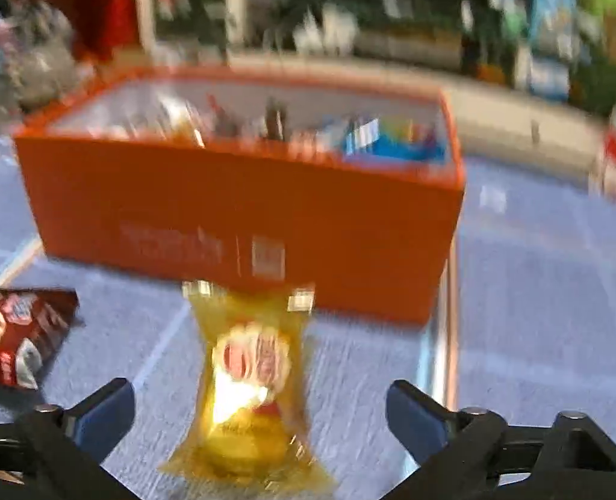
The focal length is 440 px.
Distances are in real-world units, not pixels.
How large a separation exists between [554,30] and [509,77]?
0.26 meters

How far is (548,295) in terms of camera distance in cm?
30.0

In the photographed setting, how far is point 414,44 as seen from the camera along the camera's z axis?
4.639 feet

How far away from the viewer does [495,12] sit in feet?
4.22

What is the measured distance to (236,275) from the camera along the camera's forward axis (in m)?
0.26

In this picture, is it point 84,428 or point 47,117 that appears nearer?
point 84,428

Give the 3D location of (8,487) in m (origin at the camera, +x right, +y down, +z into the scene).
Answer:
(-0.043, 0.034, 0.048)

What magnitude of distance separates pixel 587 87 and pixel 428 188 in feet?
4.41

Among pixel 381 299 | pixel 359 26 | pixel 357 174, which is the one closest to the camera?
pixel 357 174

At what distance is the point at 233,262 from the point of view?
0.841ft

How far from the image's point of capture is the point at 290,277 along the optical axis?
0.25 metres

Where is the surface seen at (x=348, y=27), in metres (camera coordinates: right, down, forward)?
(0.159, -0.788, 1.458)

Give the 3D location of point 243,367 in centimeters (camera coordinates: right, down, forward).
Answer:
(-1.9, 3.5, 13.0)

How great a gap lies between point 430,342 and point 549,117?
1.33 m

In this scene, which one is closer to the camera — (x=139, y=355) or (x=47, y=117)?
(x=139, y=355)

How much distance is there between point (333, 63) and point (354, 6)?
263 millimetres

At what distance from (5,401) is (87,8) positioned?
1.78 m

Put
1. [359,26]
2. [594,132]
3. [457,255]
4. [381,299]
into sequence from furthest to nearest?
[359,26]
[594,132]
[457,255]
[381,299]

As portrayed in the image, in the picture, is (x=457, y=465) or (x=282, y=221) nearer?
(x=457, y=465)

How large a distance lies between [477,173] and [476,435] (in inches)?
17.06

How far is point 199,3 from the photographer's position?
153.7cm

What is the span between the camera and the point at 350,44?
4.787ft

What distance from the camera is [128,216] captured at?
258 millimetres
